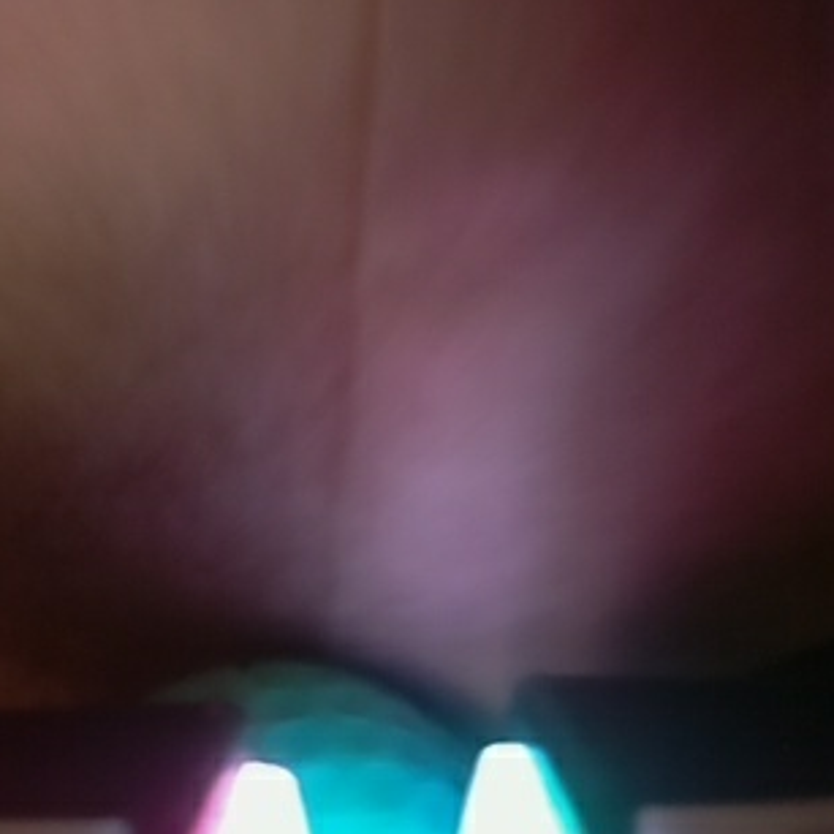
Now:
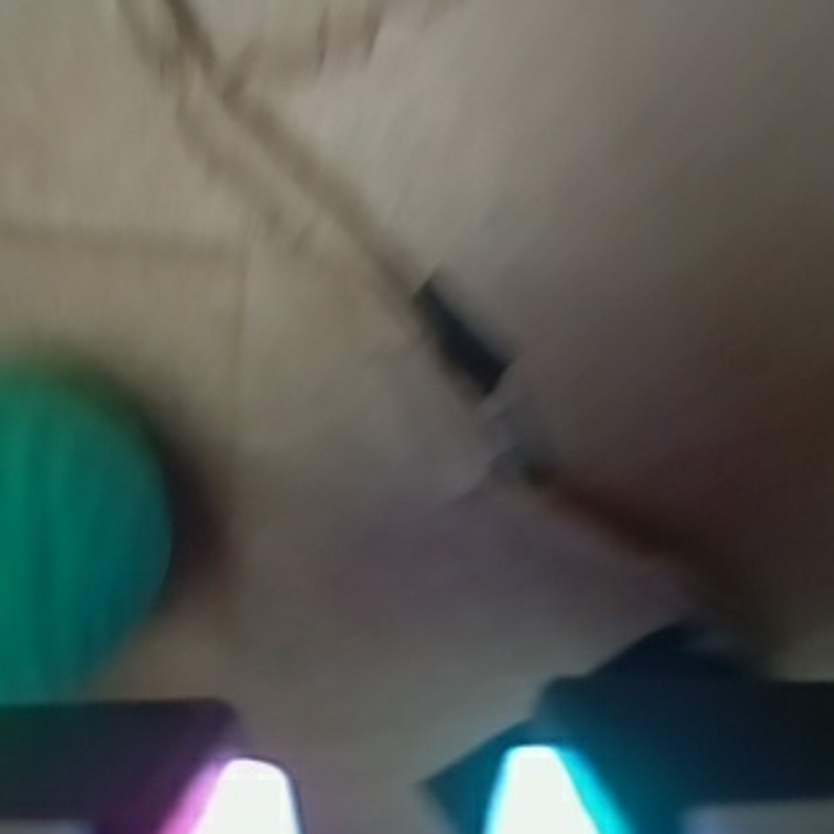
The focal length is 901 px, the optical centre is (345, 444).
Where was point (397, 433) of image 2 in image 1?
moved
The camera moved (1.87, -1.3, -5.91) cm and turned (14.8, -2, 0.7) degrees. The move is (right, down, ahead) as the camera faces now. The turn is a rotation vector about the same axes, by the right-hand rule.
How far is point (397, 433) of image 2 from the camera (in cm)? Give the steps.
In image 1: it moved, so can't triangulate
Estimated depth ≈ 11.0 cm
